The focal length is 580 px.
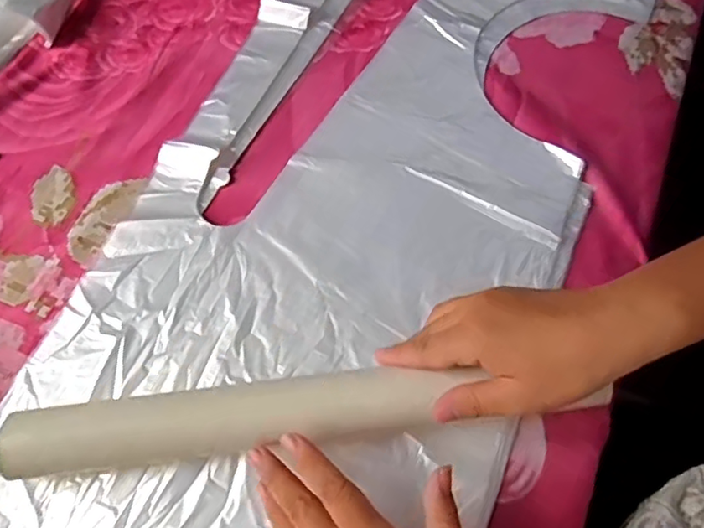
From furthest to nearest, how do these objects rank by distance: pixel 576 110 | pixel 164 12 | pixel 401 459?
pixel 164 12 > pixel 576 110 > pixel 401 459

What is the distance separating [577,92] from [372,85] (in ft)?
0.574

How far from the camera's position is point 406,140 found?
0.461 meters

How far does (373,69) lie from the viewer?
1.620 ft

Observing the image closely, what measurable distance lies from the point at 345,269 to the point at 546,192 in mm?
165

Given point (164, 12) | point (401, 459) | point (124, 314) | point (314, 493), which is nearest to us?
point (314, 493)

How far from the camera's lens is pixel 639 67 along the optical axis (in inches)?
19.15

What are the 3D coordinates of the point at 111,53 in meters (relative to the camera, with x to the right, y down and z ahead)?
(-0.214, -0.190, 0.514)

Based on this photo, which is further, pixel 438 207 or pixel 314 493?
pixel 438 207

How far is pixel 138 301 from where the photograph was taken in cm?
41.7

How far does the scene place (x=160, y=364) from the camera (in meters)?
0.400

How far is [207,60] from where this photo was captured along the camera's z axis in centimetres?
50.4

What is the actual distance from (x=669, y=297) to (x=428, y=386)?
0.466 ft

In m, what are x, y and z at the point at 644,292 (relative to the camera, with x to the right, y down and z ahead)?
(0.157, 0.015, 0.304)

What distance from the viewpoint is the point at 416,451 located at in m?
0.373

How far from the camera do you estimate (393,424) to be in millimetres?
354

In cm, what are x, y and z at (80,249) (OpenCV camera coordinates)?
(-20.2, -1.2, 44.0)

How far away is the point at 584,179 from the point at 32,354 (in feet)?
1.371

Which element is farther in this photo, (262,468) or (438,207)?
(438,207)

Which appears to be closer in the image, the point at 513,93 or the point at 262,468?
the point at 262,468

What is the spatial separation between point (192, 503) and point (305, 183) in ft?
0.762

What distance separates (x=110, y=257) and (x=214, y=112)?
0.471 feet

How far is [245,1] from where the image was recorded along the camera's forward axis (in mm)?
532
